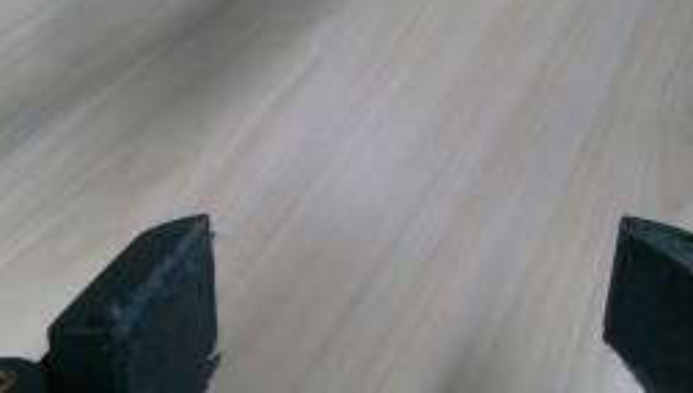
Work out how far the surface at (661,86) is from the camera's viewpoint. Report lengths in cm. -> Maybe 24.8 centimetres.
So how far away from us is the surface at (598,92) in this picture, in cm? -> About 24.7 centimetres from the camera.
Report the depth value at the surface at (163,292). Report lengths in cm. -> It's roughly 7.9 centimetres from the lens.
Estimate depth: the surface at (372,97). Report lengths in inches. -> The camera is 9.8 inches from the surface at (372,97).
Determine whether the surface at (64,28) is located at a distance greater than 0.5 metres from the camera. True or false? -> False
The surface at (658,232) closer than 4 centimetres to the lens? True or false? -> False
